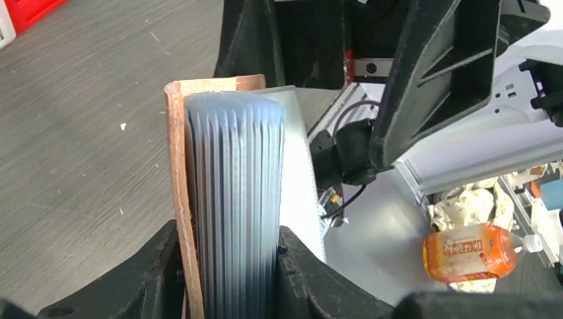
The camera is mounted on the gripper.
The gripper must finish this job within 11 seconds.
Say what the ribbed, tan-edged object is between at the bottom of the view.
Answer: The black gripper fingers
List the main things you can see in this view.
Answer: Black gripper, ribbed tan-edged object, orange bottle, grey floor, white structure
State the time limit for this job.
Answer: 11 seconds
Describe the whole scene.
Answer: The view looks down at a grey wood-look floor, with black gripper parts in the foreground around an upright object that has translucent ribbed layers and a tan edge. To the right is a white and grey structure with dark cables, and a clutter of items lies near the lower right corner.
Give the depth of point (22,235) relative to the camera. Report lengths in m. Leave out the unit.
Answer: 0.380
